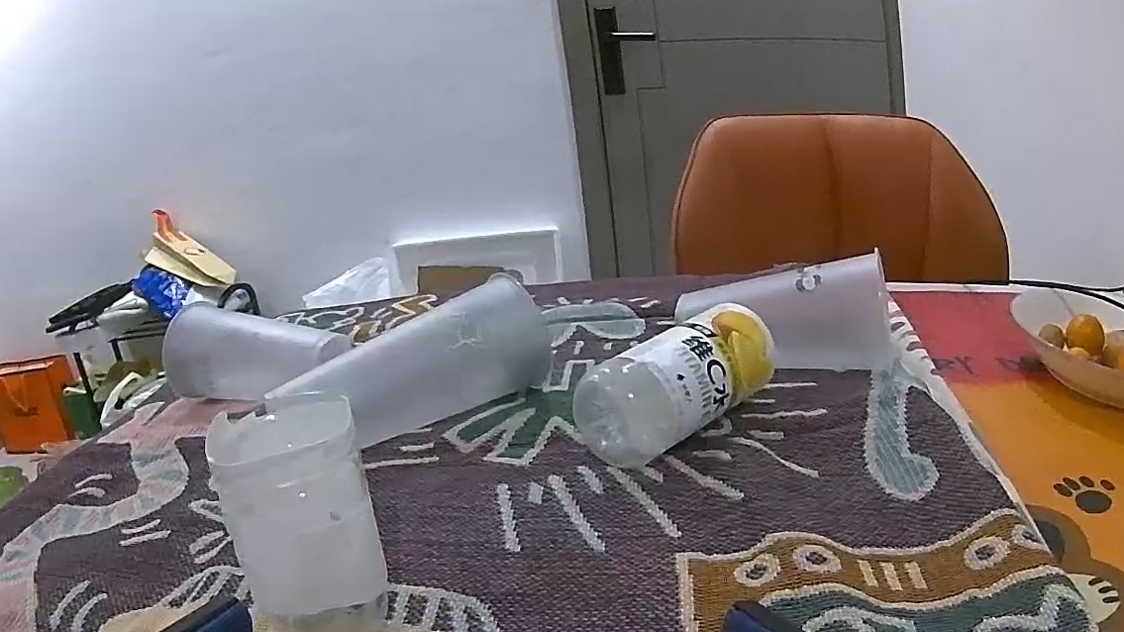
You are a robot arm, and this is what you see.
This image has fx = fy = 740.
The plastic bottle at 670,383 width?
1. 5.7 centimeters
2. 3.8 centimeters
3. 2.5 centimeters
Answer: 1
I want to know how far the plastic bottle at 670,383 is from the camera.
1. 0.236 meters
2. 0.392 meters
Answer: 2
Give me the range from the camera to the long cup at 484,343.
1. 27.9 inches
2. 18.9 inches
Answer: 2
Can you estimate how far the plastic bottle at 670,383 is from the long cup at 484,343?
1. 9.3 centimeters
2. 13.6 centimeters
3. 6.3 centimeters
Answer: 2
